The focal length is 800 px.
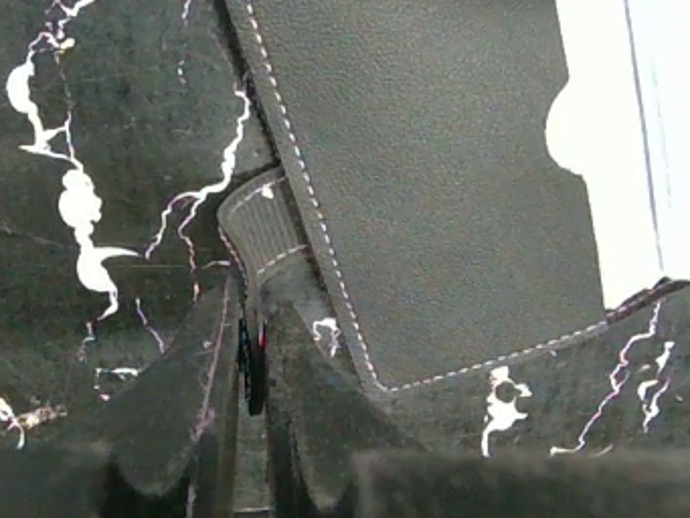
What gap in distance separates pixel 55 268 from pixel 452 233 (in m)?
0.085

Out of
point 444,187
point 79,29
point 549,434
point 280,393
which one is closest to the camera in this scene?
point 280,393

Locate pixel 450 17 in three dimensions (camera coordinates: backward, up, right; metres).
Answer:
(-0.150, 0.046, 0.020)

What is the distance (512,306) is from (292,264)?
51mm

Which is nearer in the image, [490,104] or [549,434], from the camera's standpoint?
[490,104]

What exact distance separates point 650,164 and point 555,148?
22 millimetres

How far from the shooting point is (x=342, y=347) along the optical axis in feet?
0.603

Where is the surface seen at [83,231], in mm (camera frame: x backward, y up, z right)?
(-164, 6, -55)

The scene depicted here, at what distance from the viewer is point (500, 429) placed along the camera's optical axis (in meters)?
0.211

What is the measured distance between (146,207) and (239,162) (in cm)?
2.2

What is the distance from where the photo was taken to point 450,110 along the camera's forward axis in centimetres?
15.9

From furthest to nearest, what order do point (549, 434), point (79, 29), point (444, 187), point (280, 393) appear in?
1. point (549, 434)
2. point (444, 187)
3. point (79, 29)
4. point (280, 393)

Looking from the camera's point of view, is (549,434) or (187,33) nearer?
(187,33)

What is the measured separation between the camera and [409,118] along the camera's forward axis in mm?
159

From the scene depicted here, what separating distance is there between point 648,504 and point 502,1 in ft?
0.432

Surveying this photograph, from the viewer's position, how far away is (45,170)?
0.156 meters

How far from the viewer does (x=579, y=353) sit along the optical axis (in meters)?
0.204

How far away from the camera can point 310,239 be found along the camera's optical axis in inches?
6.59

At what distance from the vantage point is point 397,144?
0.527 feet

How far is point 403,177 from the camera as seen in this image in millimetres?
164

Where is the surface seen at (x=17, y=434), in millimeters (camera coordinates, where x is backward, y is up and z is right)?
(-184, -42, -78)

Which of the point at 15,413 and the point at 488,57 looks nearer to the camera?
the point at 488,57

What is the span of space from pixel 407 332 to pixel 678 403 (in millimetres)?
84
